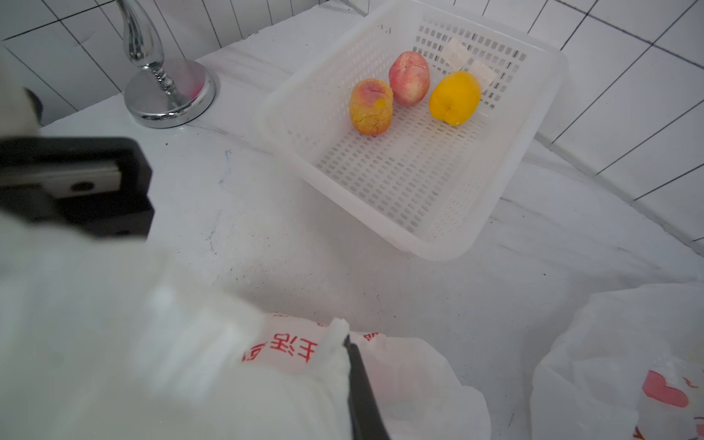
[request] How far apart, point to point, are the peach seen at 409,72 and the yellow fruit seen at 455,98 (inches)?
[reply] about 3.2 inches
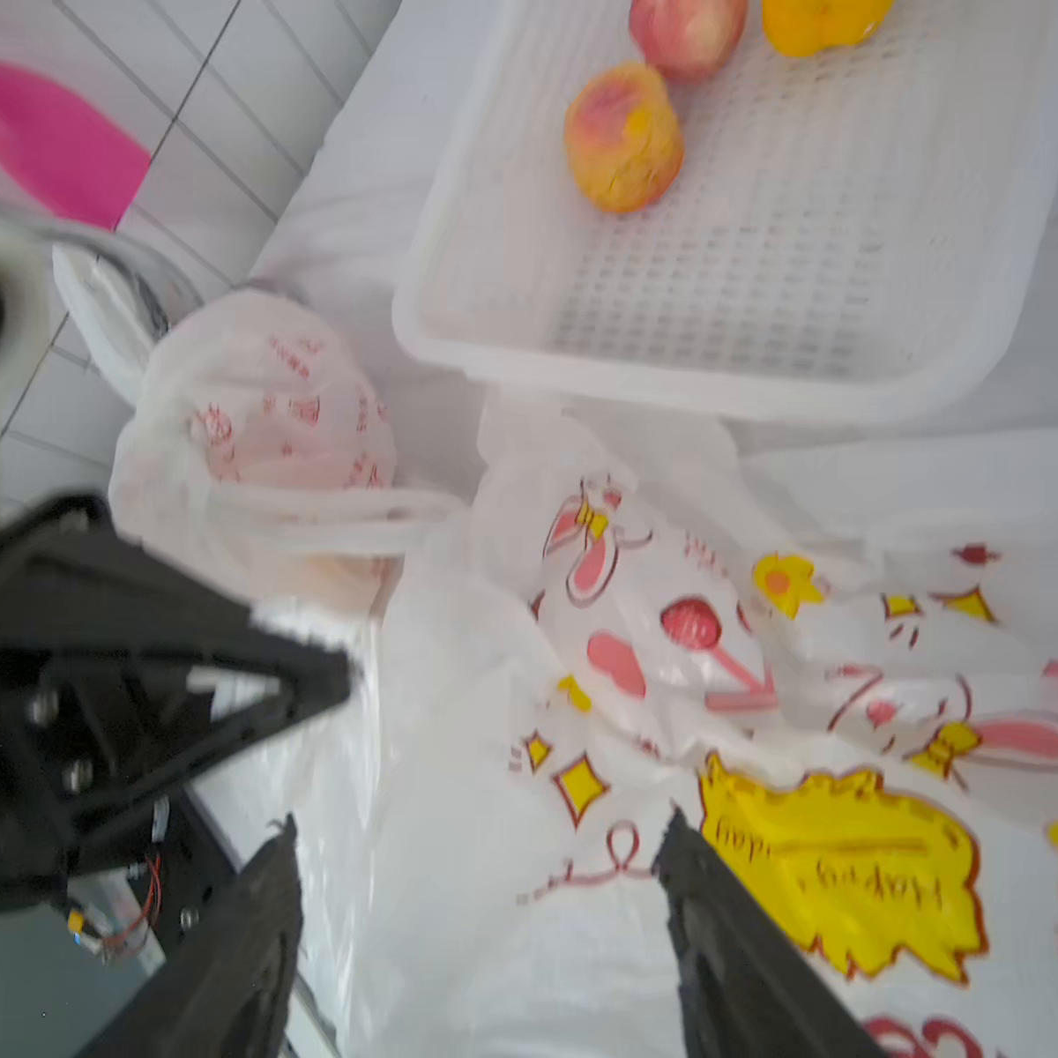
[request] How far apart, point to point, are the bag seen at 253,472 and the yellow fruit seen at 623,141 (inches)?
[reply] about 11.0 inches
